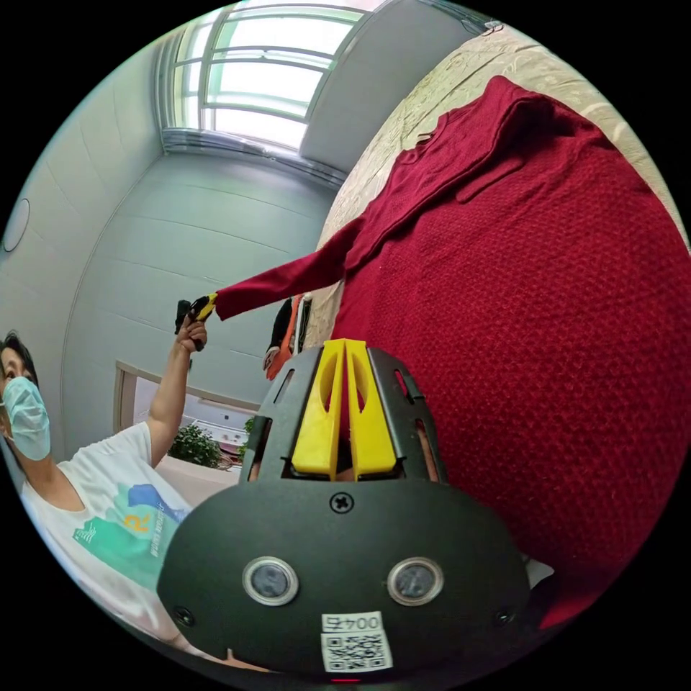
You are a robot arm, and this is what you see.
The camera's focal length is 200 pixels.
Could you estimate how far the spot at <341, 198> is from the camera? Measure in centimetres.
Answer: about 114.2 cm
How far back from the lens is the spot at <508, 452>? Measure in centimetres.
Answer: about 9.3 cm
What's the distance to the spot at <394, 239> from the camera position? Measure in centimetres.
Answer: about 32.4 cm
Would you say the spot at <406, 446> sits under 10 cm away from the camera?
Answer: yes
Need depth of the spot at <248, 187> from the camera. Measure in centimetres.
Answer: about 166.1 cm
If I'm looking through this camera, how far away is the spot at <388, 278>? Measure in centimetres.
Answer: about 30.2 cm
